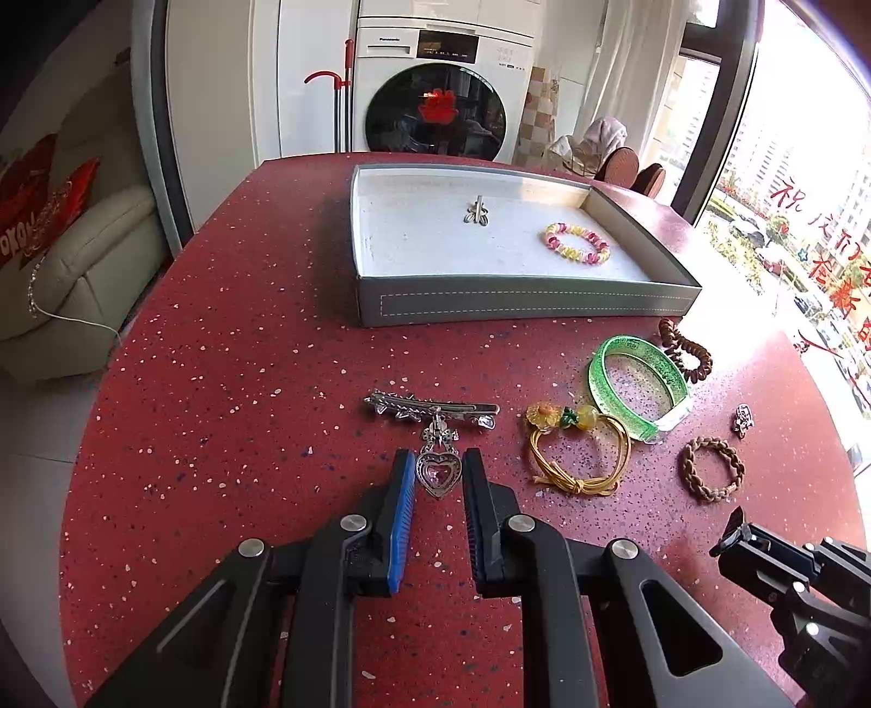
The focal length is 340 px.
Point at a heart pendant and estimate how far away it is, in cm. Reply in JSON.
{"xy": [440, 470], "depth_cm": 13.2}
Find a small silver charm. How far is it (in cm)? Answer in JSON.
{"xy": [476, 214], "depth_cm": 29.8}
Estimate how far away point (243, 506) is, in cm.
12.5
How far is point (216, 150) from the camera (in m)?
0.627
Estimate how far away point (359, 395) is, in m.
0.169
